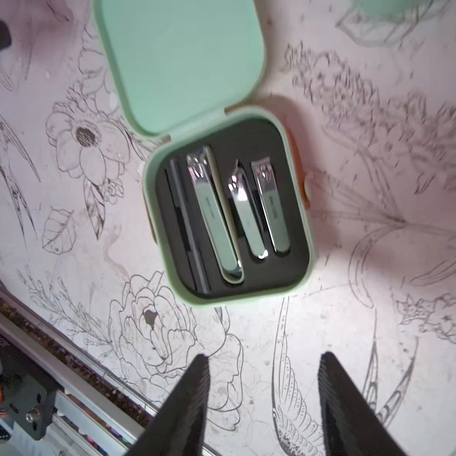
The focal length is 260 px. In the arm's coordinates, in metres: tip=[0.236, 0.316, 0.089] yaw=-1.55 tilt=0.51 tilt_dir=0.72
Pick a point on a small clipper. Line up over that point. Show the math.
Small clipper: at (263, 173)
Where the gripper would land: (306, 296)
Gap right in the image ≈ -0.023 m
Gap up in the image ≈ 0.074 m
Image right, in the arm's axes = (cos(yaw), sin(yaw)) = (cos(-1.55), sin(-1.55)) = (0.021, -1.000)
Image up, in the arm's axes = (-sin(yaw), cos(yaw)) = (1.000, 0.021)
Move = gap right × image right + gap up × image up = -0.023 × (0.021, -1.000) + 0.074 × (1.000, 0.021) = (0.074, 0.025) m
Target = tip + move = (0.236, 0.316) + (0.074, 0.025) = (0.310, 0.341) m
Distance to move = √(0.074² + 0.025²) = 0.078 m
Lined up before the move (within 0.02 m)? 0.078 ≥ 0.02, so no
